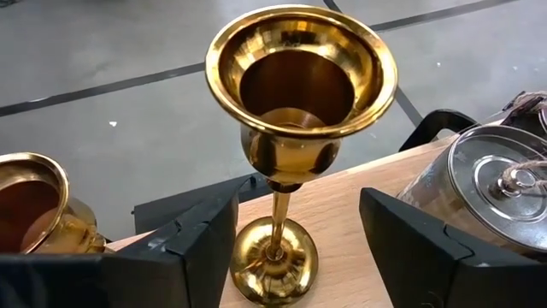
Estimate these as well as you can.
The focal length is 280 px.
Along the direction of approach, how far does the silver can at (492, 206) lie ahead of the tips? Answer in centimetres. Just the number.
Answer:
3.3
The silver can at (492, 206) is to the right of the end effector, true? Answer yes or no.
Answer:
yes
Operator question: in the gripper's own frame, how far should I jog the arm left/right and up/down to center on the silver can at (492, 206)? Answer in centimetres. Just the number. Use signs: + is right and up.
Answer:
(10.7, -2.0)
